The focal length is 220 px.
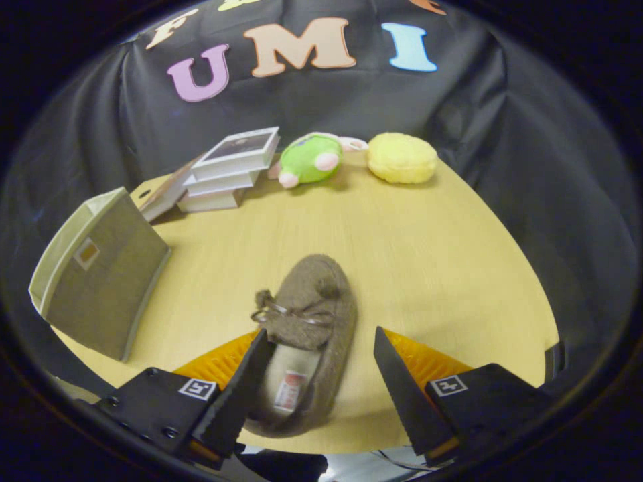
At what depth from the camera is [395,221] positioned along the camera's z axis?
35.9 centimetres

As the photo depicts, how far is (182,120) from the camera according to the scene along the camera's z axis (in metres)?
0.650

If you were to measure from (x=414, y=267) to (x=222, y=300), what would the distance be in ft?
0.892

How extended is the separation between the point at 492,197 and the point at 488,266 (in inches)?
27.50

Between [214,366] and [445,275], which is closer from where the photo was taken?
[214,366]

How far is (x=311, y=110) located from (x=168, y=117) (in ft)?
2.079

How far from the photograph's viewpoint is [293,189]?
18.41 inches

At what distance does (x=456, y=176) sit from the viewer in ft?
1.518

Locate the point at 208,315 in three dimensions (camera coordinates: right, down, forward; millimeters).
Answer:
(-156, 116, 257)

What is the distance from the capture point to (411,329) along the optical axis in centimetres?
21.7

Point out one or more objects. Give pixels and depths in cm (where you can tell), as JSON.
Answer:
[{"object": "brown felt shoe", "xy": [313, 314]}, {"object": "grey fabric storage box", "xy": [102, 278]}, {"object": "green plush toy", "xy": [309, 160], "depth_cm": 41.8}, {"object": "wooden table", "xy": [426, 247], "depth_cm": 30.5}, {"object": "yellow plush", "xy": [400, 158], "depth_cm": 41.0}]

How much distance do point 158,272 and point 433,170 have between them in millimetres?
602

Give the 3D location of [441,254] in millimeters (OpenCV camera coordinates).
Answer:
(177, 22, 290)

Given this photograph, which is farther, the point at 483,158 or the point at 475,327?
the point at 483,158

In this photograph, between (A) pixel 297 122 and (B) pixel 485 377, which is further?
(A) pixel 297 122

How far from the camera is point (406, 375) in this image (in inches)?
3.15

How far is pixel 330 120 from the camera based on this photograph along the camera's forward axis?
689 millimetres

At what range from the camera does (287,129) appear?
2.391 ft
